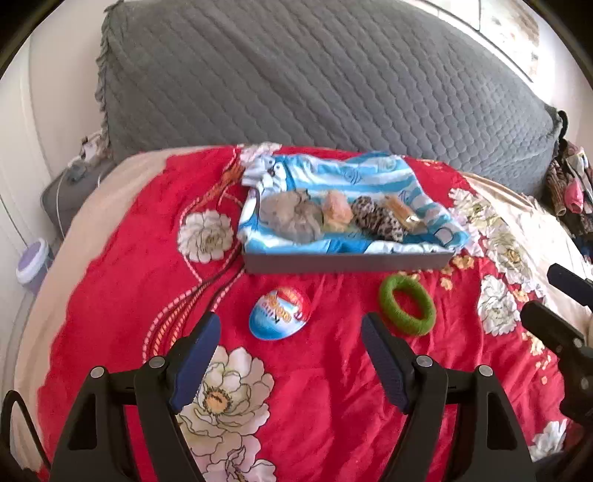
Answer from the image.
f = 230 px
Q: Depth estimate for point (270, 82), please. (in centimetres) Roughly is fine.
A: About 48 cm
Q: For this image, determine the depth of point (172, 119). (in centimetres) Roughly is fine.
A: About 50 cm
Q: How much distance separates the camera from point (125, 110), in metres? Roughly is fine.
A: About 0.44 m
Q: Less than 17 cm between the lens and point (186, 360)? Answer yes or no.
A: Yes
